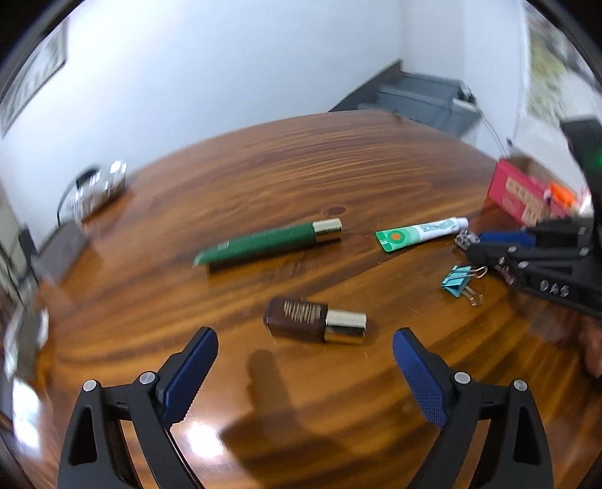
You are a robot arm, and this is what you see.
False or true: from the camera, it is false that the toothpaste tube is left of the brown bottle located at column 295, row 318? true
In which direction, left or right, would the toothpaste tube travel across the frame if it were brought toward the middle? left
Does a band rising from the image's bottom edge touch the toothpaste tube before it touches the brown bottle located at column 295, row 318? no
